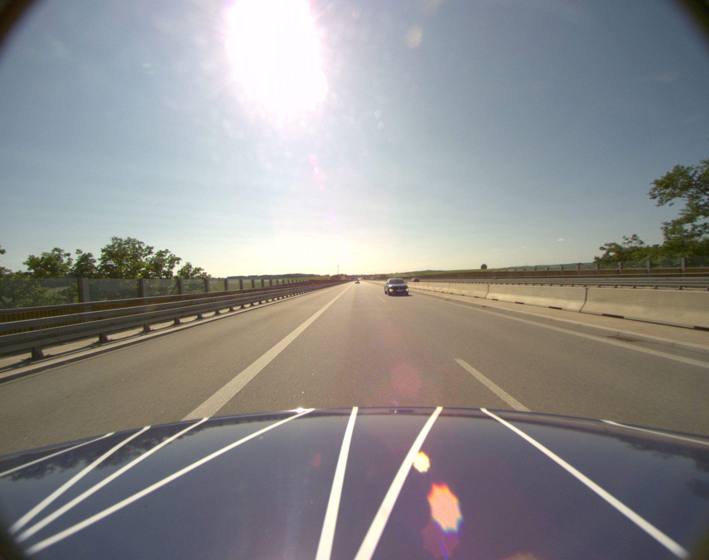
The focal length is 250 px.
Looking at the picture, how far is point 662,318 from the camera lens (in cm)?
600

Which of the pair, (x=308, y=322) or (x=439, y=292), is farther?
(x=439, y=292)

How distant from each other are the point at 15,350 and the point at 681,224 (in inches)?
1477

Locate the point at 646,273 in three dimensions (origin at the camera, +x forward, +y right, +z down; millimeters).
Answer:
(19107, 22297, -716)

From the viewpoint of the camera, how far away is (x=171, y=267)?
1825cm

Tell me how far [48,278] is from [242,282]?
28.5 feet

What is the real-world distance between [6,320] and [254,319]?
6431 mm

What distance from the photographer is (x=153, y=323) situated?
7817mm

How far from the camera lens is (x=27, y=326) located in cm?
594

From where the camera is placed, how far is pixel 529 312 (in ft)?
31.1

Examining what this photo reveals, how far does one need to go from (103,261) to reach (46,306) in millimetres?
4738

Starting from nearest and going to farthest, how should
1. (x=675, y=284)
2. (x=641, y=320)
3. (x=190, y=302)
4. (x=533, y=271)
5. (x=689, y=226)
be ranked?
(x=641, y=320), (x=190, y=302), (x=675, y=284), (x=689, y=226), (x=533, y=271)

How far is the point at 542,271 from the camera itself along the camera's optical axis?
2969 centimetres

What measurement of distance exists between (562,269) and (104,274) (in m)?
39.4

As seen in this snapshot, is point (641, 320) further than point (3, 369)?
Yes

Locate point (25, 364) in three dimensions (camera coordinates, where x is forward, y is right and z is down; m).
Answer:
(5.29, -7.03, 1.73)

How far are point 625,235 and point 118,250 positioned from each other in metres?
54.8

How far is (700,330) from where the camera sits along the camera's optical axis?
17.3ft

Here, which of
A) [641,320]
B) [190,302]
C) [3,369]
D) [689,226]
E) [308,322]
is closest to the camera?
[3,369]

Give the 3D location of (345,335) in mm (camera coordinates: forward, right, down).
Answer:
(7386, -306, 1564)

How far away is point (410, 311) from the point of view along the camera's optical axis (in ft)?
40.3

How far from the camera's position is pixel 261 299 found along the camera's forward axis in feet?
55.0

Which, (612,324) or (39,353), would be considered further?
(612,324)
